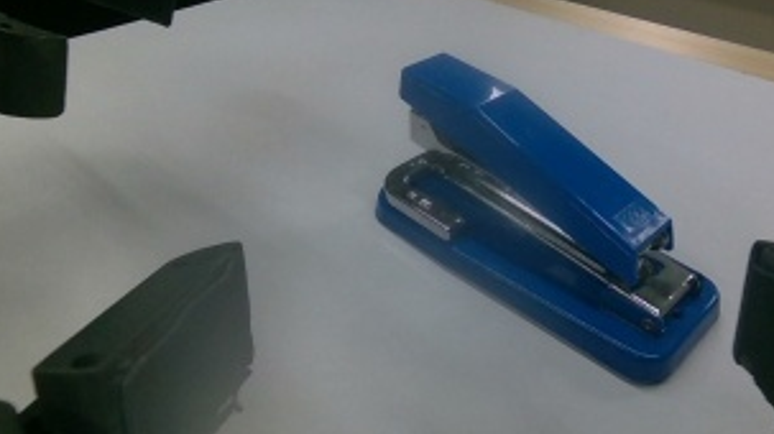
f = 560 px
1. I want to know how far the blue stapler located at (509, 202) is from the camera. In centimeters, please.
19.9cm
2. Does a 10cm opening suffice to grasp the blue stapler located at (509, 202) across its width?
yes
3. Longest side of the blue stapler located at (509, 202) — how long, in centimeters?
12.9cm
